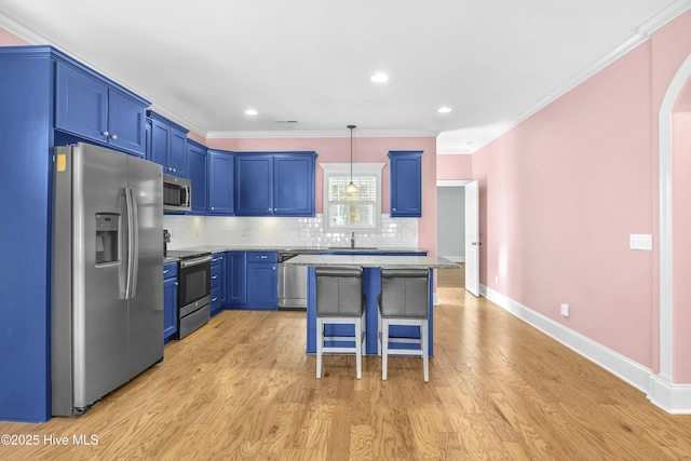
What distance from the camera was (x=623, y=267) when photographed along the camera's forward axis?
3.12 meters

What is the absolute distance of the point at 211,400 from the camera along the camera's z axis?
8.86 feet

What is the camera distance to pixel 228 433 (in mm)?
2268

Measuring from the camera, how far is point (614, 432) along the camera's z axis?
2273 mm

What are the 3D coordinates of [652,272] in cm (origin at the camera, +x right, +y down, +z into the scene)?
(240, 33, 280)

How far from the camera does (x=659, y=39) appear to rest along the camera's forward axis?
2686 millimetres

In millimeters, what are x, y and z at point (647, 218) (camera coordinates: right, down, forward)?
(2409, -95, 2855)

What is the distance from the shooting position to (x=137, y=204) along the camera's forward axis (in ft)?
9.45

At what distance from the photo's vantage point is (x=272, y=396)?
9.02 ft

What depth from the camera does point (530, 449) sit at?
2.09m

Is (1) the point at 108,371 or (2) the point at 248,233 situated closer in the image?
(1) the point at 108,371

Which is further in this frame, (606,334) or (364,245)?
(364,245)

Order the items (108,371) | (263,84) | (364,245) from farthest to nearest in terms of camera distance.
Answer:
(364,245)
(263,84)
(108,371)

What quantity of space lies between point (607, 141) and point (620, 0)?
1230 millimetres

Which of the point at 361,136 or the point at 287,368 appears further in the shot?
the point at 361,136

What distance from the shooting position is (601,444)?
215cm

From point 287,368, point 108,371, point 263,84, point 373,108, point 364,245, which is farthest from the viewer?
point 364,245

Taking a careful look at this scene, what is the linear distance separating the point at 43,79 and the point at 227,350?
276 centimetres

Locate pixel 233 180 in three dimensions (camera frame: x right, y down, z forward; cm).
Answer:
(-184, -82, 590)

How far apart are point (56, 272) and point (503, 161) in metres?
5.68

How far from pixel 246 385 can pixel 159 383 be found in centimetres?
73

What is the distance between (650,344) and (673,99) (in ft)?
6.09

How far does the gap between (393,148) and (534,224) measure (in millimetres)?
2491
